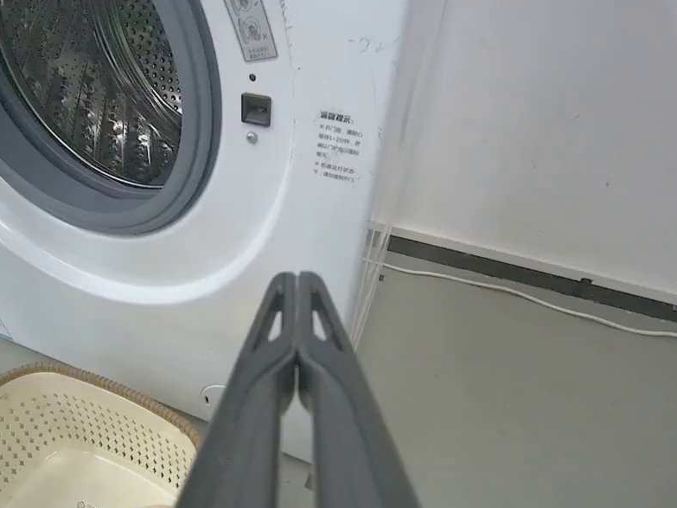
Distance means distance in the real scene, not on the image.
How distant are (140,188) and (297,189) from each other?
26.9 cm

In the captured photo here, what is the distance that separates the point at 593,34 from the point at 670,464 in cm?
63.6

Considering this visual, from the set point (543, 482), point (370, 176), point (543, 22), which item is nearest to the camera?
point (370, 176)

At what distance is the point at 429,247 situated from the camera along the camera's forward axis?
0.93 m

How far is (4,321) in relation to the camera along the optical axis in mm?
591

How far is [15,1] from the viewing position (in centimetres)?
43.2

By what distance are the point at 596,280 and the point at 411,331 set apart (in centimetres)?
37.4

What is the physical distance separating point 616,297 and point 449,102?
1.629 feet

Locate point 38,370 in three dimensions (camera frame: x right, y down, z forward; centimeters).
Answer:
(-36.3, 14.2, 46.8)

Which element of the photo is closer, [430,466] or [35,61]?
[35,61]

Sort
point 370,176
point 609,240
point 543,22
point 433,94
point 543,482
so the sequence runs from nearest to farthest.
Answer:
point 370,176, point 543,482, point 543,22, point 433,94, point 609,240

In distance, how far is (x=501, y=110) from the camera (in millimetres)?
749

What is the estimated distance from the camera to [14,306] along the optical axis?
1.807ft

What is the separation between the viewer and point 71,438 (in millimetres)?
535

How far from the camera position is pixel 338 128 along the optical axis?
278 mm

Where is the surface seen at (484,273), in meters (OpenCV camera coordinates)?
(0.300, 0.040, 0.927)

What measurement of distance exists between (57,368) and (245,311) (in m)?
0.27

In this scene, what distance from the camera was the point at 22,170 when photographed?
0.43 m

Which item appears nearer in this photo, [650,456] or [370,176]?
[370,176]

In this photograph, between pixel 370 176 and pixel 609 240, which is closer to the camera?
pixel 370 176

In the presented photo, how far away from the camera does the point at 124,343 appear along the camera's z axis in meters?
0.51

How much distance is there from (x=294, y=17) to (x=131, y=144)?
0.41 metres

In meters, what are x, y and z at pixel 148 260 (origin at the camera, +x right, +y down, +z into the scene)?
(-0.206, 0.007, 0.437)
